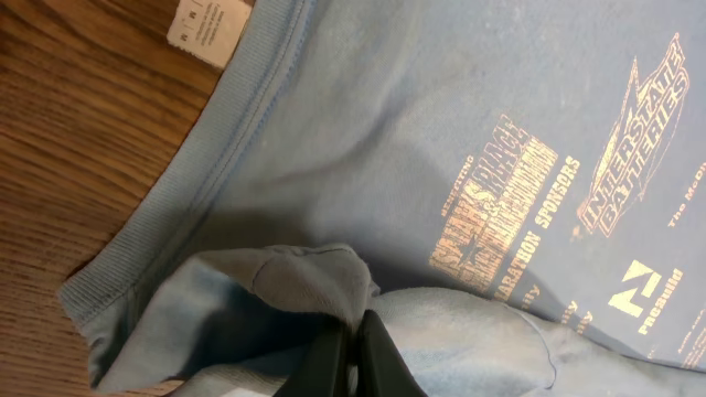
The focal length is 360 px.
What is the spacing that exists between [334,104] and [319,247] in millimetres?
67

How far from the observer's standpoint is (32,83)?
0.12m

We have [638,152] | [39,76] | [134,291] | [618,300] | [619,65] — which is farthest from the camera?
[618,300]

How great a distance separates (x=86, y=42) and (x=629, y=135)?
0.931 feet

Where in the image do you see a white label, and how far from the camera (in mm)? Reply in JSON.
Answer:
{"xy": [204, 25], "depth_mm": 135}

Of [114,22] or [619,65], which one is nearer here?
[114,22]

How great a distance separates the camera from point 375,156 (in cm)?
17.0

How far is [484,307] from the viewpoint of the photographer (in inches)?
8.38

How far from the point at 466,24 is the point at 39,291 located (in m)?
0.21

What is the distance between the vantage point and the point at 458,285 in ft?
0.68

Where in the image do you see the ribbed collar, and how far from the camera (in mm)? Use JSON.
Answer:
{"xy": [167, 199], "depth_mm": 146}

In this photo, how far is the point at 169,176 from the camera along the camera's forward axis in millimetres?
144

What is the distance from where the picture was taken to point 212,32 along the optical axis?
136mm

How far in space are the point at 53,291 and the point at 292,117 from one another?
0.391 feet

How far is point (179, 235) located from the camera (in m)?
0.15

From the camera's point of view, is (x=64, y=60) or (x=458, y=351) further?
(x=458, y=351)

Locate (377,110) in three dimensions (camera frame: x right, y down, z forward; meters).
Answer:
(0.011, -0.041, 0.165)

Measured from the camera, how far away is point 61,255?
140 mm

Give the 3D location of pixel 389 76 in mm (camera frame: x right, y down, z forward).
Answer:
(16, -56, 162)
